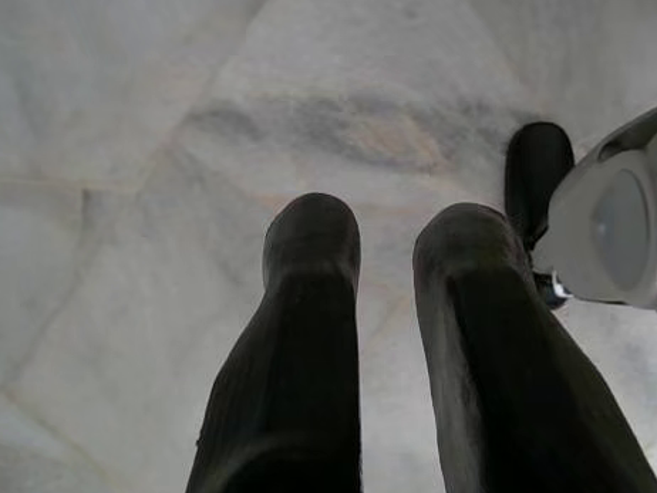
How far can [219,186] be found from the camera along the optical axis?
0.66 m

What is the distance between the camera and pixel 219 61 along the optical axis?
24.85 inches

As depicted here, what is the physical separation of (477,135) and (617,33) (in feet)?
0.58

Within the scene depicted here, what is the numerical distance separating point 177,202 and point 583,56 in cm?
47.2

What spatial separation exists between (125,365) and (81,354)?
0.06 m

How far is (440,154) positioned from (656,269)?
15.13 inches

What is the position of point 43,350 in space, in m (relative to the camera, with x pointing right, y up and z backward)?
(-0.351, -0.127, -0.726)

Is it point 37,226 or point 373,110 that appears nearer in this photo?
point 373,110

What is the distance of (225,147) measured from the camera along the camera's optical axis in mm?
648

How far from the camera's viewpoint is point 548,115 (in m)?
0.59

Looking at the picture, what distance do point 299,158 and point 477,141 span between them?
0.20 m

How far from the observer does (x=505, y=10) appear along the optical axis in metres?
0.58

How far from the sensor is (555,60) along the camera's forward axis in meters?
0.58

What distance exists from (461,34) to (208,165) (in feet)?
1.02

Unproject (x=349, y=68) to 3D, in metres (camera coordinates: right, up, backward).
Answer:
(0.022, 0.192, -0.613)

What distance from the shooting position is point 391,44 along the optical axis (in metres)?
0.60

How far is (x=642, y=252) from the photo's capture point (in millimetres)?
260

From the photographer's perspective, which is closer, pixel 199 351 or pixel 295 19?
pixel 295 19

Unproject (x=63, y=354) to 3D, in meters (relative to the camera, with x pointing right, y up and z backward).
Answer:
(-0.325, -0.132, -0.723)

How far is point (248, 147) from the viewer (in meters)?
0.64
